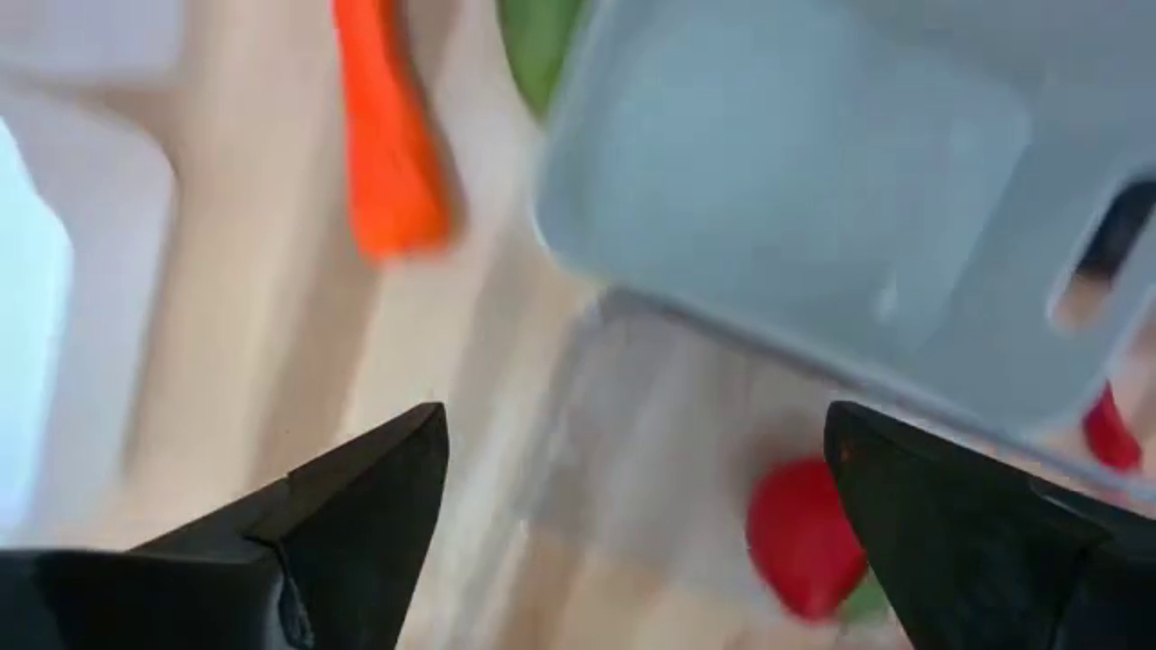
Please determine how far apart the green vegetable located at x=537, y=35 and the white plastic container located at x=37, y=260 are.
They're about 18.7 cm apart.
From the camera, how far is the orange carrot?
Roughly 21.6 cm.
